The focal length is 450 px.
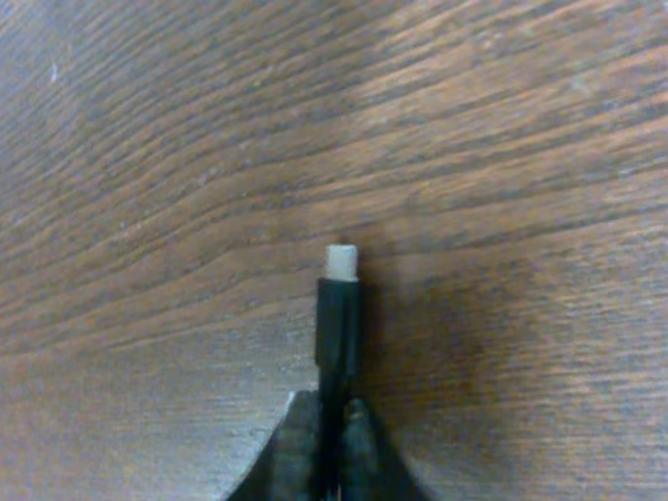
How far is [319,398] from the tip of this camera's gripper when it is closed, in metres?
0.008

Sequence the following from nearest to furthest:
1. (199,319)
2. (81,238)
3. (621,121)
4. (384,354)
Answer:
(621,121)
(384,354)
(199,319)
(81,238)

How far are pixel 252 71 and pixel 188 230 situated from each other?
0.044 meters

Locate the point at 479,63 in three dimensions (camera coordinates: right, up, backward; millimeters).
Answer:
(27, 34, -82)

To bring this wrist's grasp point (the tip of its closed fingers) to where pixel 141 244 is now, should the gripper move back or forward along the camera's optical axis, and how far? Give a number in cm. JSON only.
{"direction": "forward", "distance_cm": 3.6}

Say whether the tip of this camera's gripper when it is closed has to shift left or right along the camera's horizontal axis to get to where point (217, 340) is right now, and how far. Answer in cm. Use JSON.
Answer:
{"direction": "left", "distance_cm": 3.1}

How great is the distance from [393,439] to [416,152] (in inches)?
2.41

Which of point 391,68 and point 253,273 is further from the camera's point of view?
point 253,273

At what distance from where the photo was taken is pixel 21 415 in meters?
0.173

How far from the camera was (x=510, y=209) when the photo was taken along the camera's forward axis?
82 millimetres

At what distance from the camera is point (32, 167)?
15.3cm

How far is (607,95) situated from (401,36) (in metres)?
0.039

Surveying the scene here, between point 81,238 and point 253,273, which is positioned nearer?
point 253,273

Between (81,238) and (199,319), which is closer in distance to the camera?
(199,319)

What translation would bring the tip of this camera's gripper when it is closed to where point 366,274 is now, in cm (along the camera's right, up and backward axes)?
(0.7, 2.9, -0.2)

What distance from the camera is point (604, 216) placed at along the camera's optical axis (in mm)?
75

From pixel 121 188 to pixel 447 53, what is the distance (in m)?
0.098

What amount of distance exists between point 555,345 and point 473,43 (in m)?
0.057

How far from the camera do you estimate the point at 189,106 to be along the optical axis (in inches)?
4.58

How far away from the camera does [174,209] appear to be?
0.402 ft

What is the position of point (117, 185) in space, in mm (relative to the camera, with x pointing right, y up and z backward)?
(-64, 19, -133)

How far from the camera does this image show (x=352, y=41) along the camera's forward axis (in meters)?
0.093

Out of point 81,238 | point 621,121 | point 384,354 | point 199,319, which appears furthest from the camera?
point 81,238

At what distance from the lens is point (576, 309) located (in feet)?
0.258

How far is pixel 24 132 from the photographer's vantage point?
6.01 inches

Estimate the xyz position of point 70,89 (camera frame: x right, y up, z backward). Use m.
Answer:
(-0.081, 0.050, -0.139)
